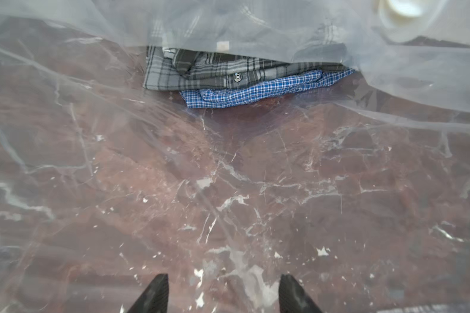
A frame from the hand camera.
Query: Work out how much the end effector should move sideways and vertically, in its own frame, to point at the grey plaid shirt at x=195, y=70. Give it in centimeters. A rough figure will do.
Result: Aligning the claw with the grey plaid shirt at x=195, y=70 in the end effector's frame takes 5cm to the left and 8cm up.
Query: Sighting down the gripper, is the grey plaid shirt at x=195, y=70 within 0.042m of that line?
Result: No.
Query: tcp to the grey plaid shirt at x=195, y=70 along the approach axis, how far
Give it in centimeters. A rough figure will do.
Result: 28cm more.
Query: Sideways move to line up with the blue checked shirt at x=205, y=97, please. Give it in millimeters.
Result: 30mm to the left to line up with the blue checked shirt at x=205, y=97.
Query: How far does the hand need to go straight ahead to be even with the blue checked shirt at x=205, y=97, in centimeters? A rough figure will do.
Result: 25cm more.
